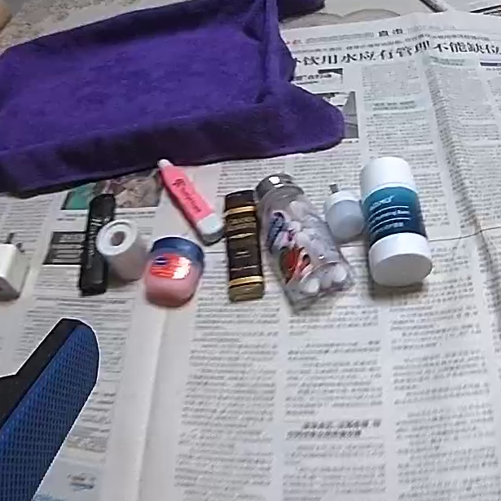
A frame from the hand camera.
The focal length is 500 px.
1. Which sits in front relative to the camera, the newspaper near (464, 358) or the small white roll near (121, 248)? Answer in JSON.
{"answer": "newspaper"}
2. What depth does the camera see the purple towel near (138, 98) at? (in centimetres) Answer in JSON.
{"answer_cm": 44.5}
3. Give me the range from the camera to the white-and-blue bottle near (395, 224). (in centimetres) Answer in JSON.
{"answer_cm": 28.0}
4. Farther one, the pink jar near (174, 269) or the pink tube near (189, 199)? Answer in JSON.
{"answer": "pink tube"}
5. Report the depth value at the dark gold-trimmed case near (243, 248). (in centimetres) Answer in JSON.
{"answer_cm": 31.1}
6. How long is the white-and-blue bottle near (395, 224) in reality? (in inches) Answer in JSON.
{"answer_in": 3.2}
